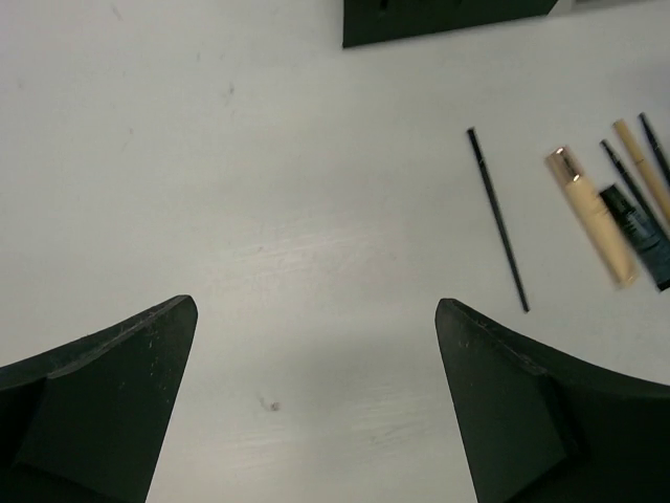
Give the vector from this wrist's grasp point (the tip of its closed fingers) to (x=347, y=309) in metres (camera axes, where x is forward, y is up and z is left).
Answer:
(0.188, -0.025, -0.019)

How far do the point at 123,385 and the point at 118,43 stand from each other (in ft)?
1.249

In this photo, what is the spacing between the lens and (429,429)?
0.326 m

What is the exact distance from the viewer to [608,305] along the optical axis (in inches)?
13.20

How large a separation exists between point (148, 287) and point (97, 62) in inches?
8.34

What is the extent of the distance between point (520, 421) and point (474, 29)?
380mm

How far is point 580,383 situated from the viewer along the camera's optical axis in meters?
0.071

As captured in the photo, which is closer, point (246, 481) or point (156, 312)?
point (156, 312)

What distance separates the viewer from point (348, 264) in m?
0.342

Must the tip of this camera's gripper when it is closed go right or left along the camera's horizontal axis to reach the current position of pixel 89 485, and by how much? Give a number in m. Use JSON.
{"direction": "left", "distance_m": 0.046}

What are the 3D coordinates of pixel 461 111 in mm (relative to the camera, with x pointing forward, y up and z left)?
(356, 128, -114)

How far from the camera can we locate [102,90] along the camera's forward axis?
0.363 metres

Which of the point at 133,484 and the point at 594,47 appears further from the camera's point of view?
the point at 594,47

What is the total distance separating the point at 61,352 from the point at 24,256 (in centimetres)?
32.7

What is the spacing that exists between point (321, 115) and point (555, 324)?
0.264 m

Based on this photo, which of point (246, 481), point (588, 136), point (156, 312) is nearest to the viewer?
point (156, 312)

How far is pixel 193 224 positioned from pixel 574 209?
0.323 metres

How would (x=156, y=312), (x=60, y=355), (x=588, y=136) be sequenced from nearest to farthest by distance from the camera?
(x=60, y=355) < (x=156, y=312) < (x=588, y=136)

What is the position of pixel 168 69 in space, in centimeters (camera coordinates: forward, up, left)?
(36.5, 17.0, 14.7)

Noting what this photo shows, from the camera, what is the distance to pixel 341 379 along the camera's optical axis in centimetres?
33.1

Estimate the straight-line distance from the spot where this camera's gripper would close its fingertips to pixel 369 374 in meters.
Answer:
0.201

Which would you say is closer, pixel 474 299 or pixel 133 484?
pixel 133 484

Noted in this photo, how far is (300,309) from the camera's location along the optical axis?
0.338m

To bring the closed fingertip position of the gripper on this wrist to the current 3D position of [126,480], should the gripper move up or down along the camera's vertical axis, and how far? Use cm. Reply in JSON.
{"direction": "down", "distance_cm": 3.8}

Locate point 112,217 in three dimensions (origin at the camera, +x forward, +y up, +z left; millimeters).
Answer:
(349, 35, 188)

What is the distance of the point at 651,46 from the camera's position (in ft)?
1.184

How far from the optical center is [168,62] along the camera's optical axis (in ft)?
1.200
